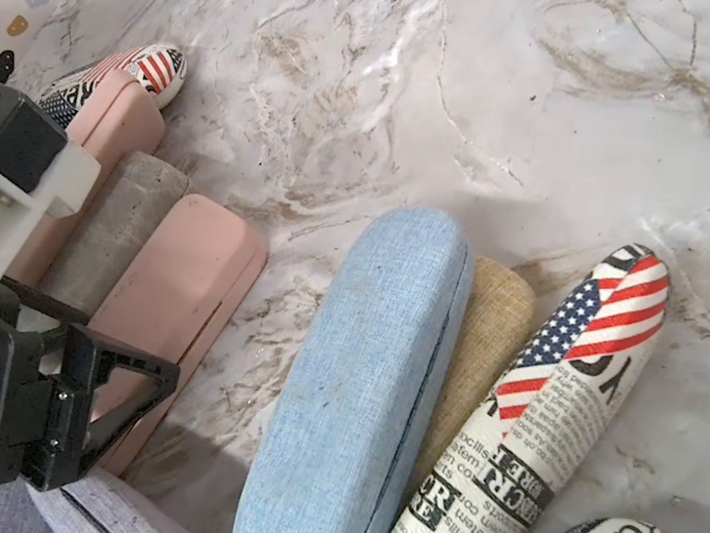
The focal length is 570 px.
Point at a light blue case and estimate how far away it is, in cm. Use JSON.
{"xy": [317, 511], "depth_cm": 19.8}
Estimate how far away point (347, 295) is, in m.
0.23
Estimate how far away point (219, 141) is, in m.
0.41
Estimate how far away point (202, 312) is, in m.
0.32
